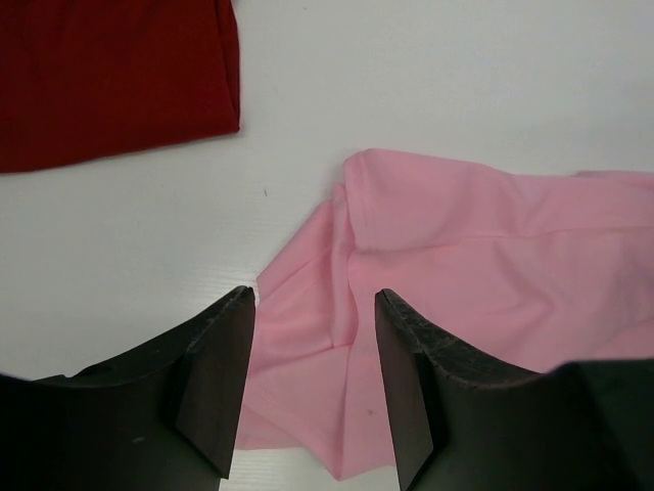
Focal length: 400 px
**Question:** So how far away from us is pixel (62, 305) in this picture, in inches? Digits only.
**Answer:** 13.5

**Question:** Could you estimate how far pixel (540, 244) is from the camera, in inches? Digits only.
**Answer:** 13.3

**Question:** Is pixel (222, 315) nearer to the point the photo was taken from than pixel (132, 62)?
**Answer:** yep

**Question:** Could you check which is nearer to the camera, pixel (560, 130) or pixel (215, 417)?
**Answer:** pixel (215, 417)

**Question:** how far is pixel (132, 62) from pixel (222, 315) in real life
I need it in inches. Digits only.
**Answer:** 13.5

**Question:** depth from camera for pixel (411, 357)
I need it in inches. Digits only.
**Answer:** 3.3

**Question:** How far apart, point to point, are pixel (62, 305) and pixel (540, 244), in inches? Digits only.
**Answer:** 16.3

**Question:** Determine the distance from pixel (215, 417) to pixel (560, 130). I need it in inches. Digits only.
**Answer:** 15.1

